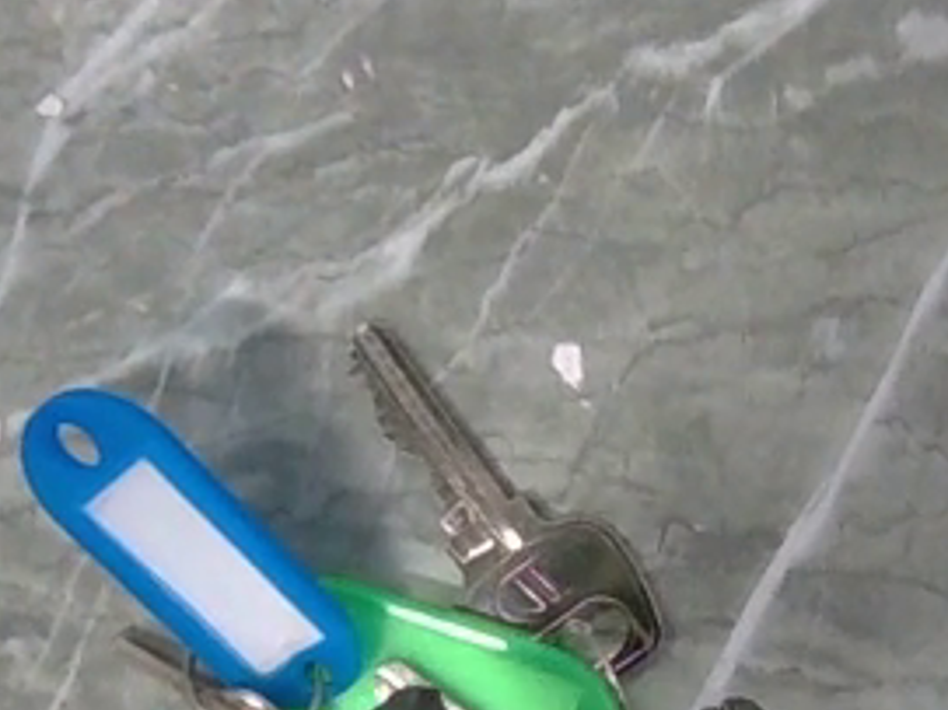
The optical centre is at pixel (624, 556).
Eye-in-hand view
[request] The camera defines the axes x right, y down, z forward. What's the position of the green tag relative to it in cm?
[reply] (-1.2, 1.6, 16.7)
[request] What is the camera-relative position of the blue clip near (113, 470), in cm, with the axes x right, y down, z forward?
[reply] (-5.9, -1.0, 15.7)
